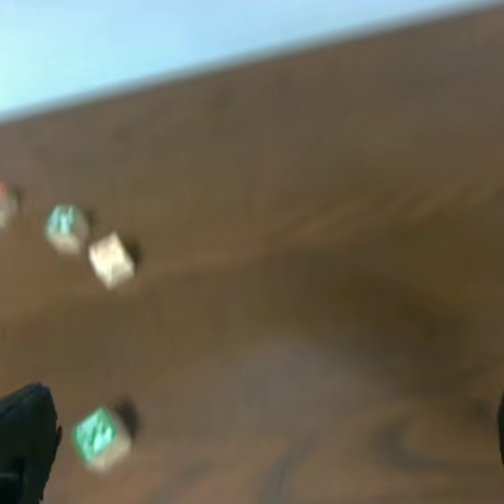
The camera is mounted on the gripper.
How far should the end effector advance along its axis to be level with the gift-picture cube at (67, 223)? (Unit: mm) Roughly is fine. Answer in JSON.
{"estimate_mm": 369}

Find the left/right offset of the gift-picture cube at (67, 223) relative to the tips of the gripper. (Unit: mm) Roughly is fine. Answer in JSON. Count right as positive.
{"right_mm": -214}

